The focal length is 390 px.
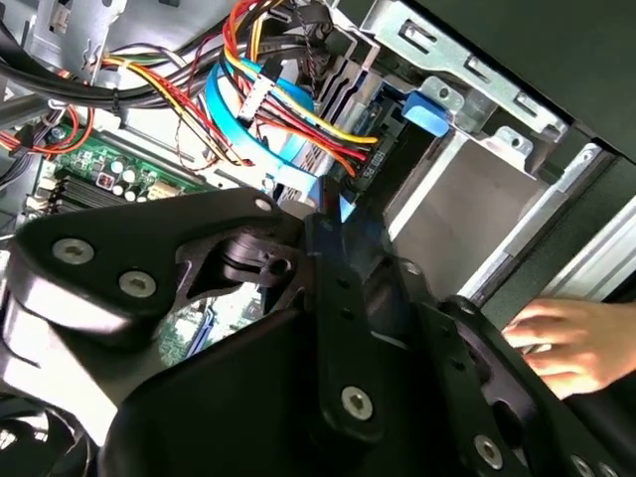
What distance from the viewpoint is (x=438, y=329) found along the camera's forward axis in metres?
0.095

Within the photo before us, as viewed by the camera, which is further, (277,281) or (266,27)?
(266,27)

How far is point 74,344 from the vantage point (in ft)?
0.219

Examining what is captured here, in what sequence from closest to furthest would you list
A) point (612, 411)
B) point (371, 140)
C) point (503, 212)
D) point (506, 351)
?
point (506, 351)
point (371, 140)
point (503, 212)
point (612, 411)

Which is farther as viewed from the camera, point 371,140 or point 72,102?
point 72,102

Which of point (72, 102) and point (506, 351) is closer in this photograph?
point (506, 351)

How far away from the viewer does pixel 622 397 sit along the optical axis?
0.443 meters

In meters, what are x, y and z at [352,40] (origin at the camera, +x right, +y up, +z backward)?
(0.020, 0.111, -0.220)

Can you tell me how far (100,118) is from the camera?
10.61 inches

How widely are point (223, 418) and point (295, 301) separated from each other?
39 mm

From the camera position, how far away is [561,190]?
0.150m

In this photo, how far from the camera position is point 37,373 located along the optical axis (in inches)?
2.83

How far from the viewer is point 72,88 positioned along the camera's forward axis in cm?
20.6

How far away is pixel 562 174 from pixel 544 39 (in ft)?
0.170

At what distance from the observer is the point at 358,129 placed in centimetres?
15.1

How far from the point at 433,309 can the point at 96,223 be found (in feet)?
0.264

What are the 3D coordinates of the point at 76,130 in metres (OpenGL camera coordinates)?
(-0.156, 0.069, -0.252)

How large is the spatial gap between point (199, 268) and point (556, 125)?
129mm

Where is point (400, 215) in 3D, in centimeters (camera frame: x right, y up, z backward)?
(3.5, 0.9, -16.5)

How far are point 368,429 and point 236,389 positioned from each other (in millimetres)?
23

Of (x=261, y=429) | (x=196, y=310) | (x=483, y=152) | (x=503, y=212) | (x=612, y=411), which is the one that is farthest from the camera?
(x=612, y=411)

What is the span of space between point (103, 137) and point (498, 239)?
26.6 cm

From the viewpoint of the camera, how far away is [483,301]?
167mm
